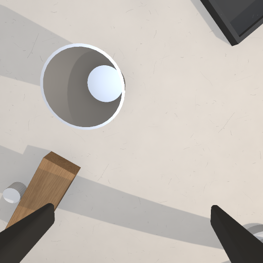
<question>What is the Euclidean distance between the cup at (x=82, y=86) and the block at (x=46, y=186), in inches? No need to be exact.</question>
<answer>Approx. 7 in.</answer>
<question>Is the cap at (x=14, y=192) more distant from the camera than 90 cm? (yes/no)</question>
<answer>No.</answer>
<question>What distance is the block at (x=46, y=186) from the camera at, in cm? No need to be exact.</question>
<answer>Approx. 36 cm.</answer>
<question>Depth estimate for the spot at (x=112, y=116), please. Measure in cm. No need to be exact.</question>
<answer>Approx. 22 cm.</answer>
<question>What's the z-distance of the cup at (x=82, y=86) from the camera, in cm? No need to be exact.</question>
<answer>Approx. 31 cm.</answer>
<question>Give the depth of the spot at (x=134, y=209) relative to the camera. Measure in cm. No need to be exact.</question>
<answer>Approx. 39 cm.</answer>
